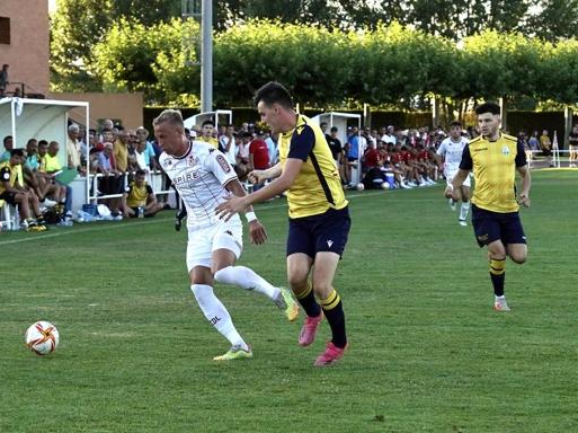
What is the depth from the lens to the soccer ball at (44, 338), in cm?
1003.1
